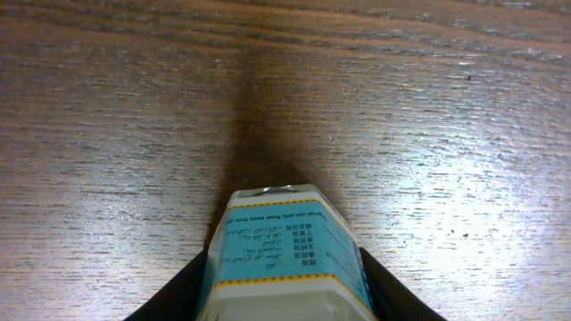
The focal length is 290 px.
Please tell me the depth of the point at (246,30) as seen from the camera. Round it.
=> The estimated depth of the point at (246,30) from the camera is 6 cm.
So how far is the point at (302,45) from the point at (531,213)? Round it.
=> The real-world distance between the point at (302,45) and the point at (531,213) is approximately 10 cm.
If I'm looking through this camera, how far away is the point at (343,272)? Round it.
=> The distance from the camera to the point at (343,272) is 6 cm.
